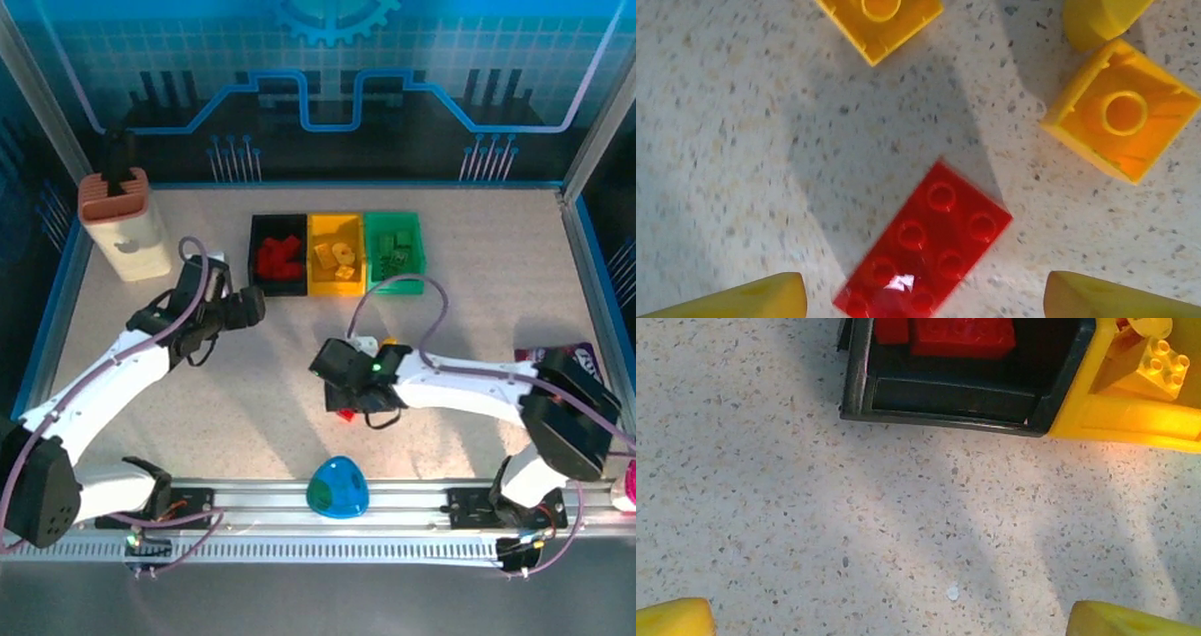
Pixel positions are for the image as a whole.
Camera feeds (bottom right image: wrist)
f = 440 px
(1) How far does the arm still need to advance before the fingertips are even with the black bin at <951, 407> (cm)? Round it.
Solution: 16 cm
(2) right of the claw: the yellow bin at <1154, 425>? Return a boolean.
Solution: true
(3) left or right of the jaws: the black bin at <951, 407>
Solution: right
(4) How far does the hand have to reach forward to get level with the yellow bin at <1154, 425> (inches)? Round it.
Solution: 7 in
